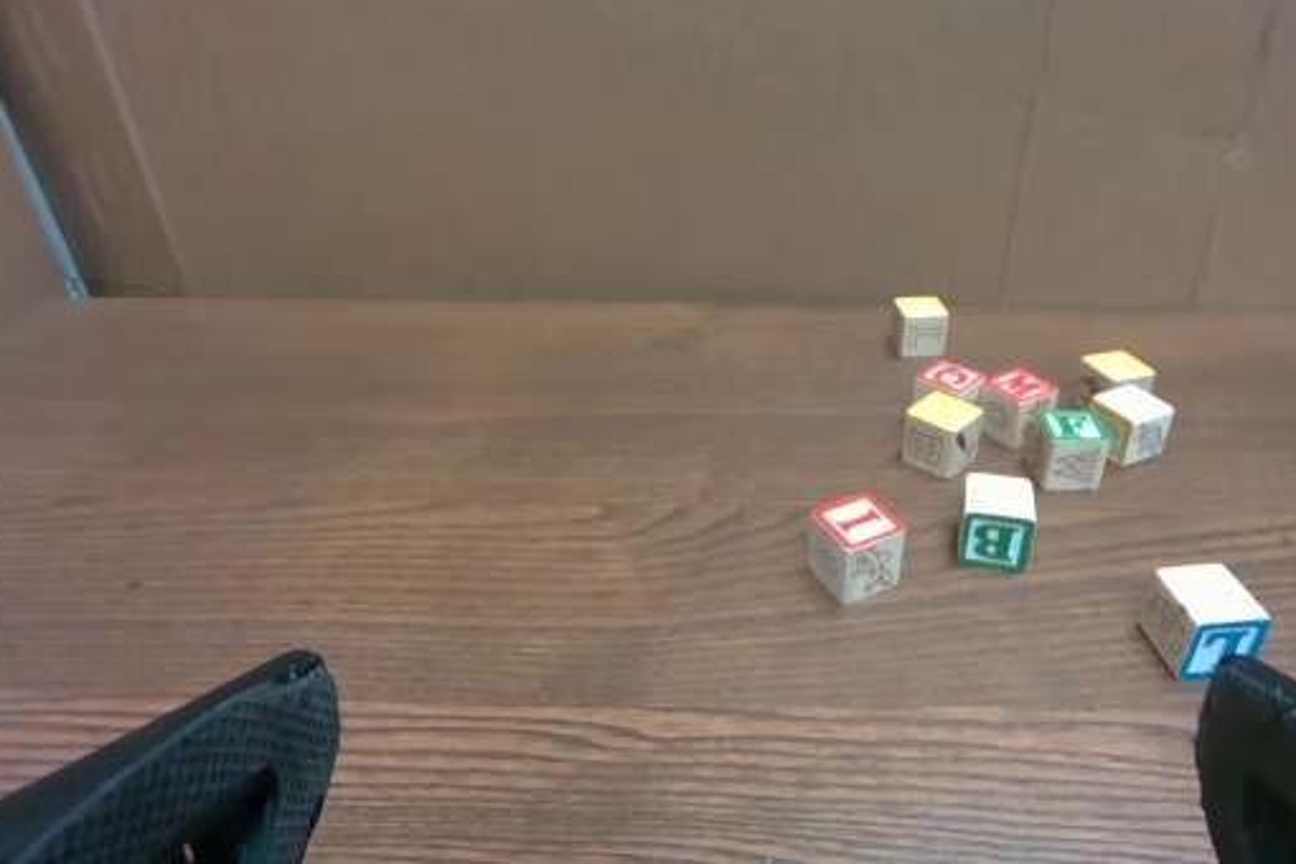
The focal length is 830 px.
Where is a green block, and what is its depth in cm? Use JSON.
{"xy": [994, 537], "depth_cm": 35.6}
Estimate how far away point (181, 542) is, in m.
0.375
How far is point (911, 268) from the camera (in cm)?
61.0
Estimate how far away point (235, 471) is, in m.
0.426
